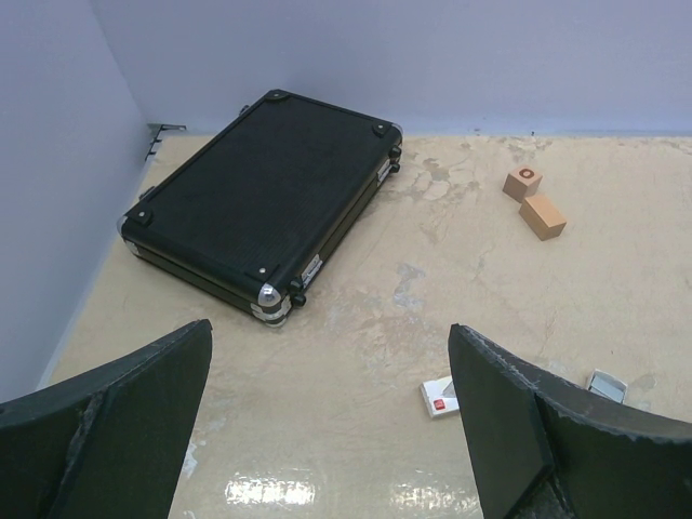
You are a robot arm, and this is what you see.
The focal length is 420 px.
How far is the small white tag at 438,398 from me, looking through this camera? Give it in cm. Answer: Depth: 36.5 cm.
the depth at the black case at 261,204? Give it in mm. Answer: 447 mm.
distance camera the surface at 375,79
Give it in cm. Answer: That's 58.6 cm.
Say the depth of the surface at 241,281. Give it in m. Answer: The camera is 0.390 m from the surface at 241,281.
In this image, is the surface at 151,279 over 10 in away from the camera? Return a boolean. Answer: True
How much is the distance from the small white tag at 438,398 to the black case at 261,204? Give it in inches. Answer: It comes to 10.3 in.
